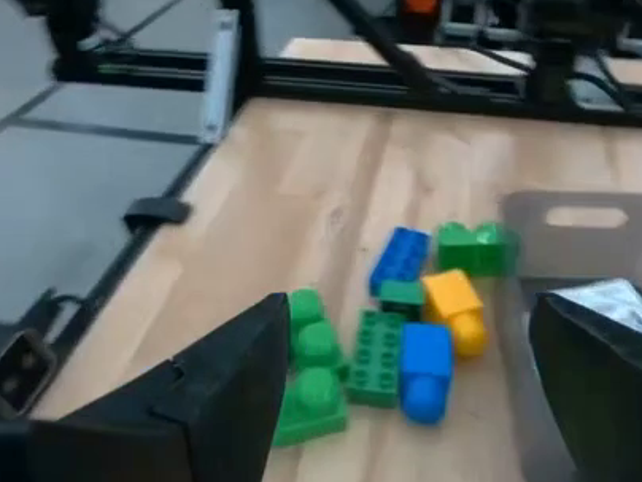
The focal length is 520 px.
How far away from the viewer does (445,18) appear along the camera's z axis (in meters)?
2.10

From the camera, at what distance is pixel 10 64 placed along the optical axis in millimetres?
2630

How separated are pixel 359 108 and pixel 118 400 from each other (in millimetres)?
584

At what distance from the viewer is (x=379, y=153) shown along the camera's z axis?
54.4 cm

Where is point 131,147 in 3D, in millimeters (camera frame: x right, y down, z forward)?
(-741, -370, 2063)

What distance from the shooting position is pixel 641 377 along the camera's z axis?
0.07 m

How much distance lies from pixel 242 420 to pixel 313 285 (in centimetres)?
33.9

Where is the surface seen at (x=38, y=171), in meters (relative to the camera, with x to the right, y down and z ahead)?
(-1.045, -0.262, 1.976)

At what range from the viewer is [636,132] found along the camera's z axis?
545mm

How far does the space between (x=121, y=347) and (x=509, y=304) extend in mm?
286

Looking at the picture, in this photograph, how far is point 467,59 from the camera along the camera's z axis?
0.67m

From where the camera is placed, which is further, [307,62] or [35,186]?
[35,186]

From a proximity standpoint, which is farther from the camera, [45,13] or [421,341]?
[45,13]

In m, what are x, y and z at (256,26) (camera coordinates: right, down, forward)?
(-0.073, -0.247, 0.590)

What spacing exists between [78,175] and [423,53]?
1.61 m

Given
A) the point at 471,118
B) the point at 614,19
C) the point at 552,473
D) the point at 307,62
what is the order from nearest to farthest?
the point at 614,19 → the point at 552,473 → the point at 471,118 → the point at 307,62

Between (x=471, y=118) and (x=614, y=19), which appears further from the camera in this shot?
(x=471, y=118)

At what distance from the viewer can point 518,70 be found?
0.62 meters

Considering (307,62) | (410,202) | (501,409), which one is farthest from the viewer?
(307,62)

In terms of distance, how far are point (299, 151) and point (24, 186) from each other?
1707 mm

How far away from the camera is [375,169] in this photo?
1.723 feet

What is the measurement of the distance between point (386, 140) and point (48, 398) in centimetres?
39.0

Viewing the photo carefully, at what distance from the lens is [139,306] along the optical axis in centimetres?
41.2
